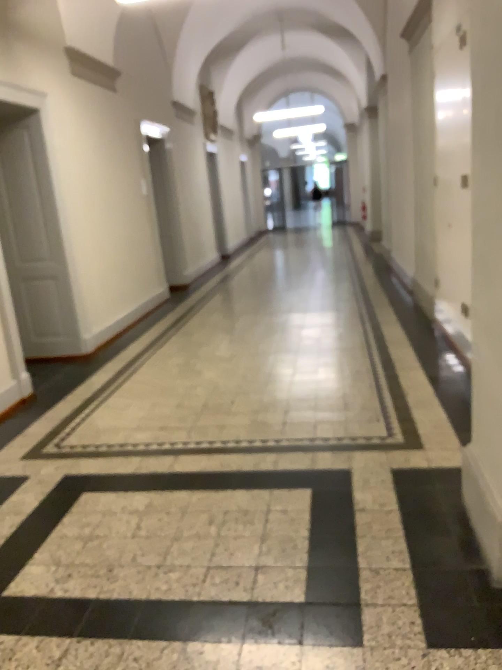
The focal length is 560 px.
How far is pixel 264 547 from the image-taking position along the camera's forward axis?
2395mm

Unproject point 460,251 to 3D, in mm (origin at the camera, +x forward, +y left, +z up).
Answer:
(4195, -1554, 610)

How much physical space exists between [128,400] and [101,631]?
2.41 meters

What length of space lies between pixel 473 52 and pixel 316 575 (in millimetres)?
1998

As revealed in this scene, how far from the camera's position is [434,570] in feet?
7.07

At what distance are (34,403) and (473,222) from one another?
11.8 feet

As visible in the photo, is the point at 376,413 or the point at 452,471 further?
the point at 376,413

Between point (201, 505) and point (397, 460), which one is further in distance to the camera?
point (397, 460)

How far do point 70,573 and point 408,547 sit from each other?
4.58ft

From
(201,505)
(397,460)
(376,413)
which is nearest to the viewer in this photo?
(201,505)

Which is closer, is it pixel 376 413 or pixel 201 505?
pixel 201 505

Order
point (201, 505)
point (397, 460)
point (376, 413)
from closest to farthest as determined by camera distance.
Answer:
1. point (201, 505)
2. point (397, 460)
3. point (376, 413)

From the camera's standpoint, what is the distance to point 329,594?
209cm

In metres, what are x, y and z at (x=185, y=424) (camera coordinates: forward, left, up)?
(3.77, 0.45, -0.61)

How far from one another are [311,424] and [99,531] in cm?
149

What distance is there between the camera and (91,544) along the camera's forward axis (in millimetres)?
2516

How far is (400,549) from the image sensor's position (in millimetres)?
2295

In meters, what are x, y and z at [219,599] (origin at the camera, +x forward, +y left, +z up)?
(2.10, 0.12, -1.00)

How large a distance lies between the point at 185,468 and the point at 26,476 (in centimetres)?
93

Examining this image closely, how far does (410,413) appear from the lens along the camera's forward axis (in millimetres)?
3594

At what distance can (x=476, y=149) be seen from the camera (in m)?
1.99

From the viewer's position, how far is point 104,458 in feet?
11.1

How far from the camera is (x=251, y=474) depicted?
3.04 m
